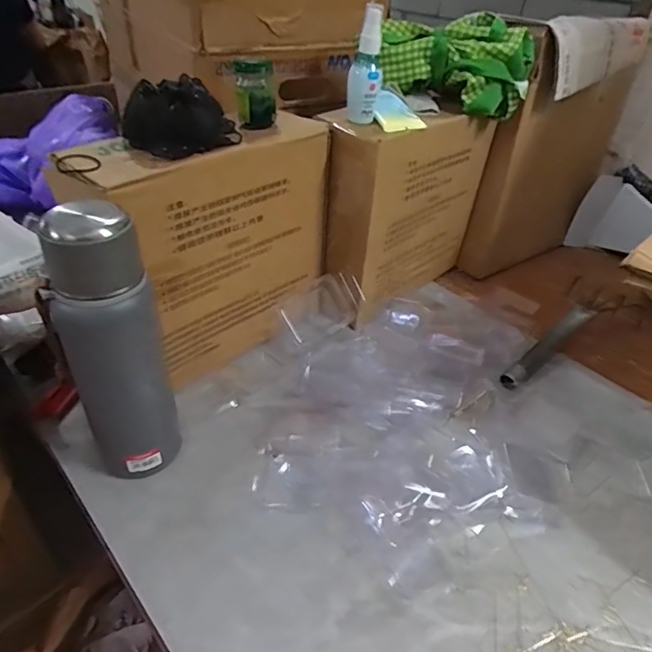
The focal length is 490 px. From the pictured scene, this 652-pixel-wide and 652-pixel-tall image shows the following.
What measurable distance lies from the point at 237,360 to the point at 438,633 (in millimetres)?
391

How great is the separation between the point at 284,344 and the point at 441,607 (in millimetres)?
369

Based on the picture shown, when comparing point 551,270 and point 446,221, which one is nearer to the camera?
point 446,221

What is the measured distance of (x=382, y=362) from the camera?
63.4cm

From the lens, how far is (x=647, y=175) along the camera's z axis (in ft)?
3.064

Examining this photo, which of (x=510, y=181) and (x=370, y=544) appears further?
(x=510, y=181)

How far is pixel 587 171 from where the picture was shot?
91.6 centimetres

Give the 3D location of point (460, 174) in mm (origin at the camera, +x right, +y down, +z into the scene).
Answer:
(200, -225, 733)

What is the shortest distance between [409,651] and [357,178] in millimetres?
492

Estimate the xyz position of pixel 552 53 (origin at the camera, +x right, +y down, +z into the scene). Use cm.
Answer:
(30.8, -37.1, 67.2)

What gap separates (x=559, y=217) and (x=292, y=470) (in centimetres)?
74.0

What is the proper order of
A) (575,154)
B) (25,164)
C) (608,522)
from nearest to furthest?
(608,522)
(575,154)
(25,164)

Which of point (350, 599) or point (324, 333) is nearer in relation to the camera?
point (350, 599)

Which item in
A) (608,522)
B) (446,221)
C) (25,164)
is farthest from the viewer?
(25,164)

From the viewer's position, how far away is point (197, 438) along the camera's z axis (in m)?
0.547

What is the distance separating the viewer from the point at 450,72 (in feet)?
2.151

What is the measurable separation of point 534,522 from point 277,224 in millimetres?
430

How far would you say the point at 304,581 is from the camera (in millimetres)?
439

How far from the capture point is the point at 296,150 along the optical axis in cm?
56.4

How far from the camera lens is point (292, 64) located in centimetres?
71.8

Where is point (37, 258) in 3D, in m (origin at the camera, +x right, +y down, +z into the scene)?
(-0.303, -0.071, 0.519)

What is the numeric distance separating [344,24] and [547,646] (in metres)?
0.828

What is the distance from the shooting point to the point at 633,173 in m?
0.930
